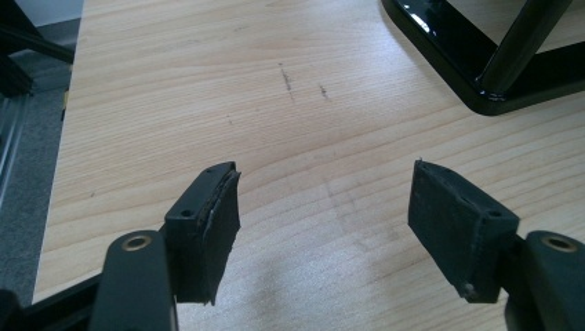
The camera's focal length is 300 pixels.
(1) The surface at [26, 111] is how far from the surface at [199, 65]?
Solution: 120.7 cm.
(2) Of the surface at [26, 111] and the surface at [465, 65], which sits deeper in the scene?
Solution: The surface at [26, 111].
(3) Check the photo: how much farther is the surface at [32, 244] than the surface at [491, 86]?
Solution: 60.9 cm.
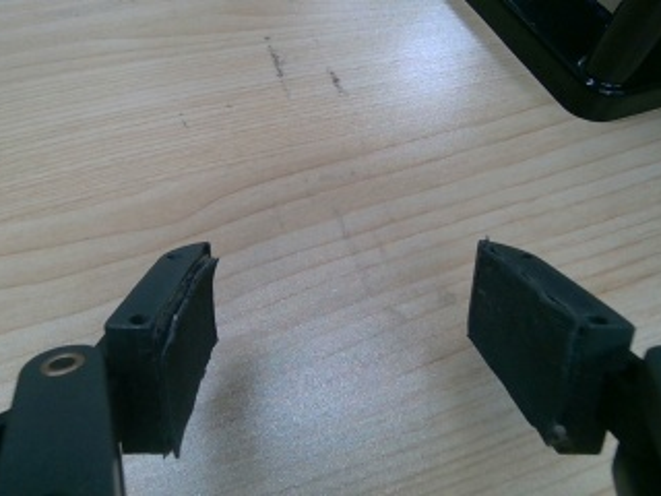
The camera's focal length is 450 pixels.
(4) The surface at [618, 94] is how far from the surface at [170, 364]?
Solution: 17.6 cm.
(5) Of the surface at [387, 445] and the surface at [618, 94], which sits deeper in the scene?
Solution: The surface at [618, 94].
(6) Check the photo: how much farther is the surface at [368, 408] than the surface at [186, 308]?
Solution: 3.6 cm.
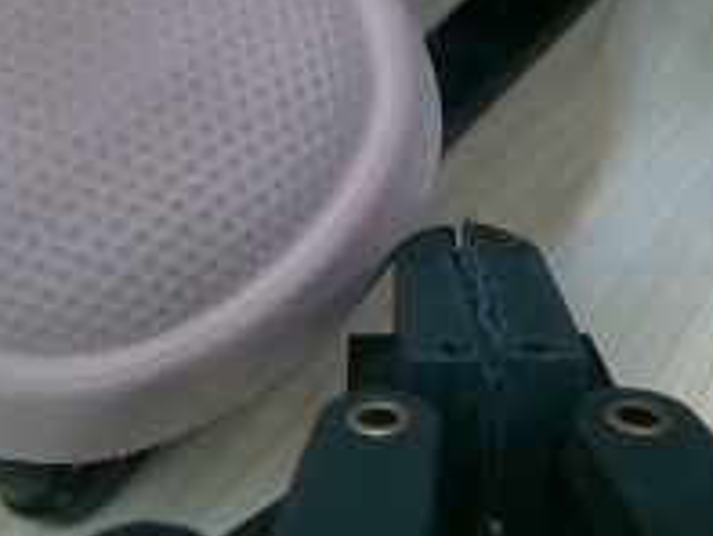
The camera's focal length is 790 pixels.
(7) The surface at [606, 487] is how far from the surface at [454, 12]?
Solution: 20.4 cm.
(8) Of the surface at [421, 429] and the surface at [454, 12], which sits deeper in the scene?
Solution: The surface at [454, 12].
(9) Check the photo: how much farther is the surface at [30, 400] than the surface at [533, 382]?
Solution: 3.1 cm.
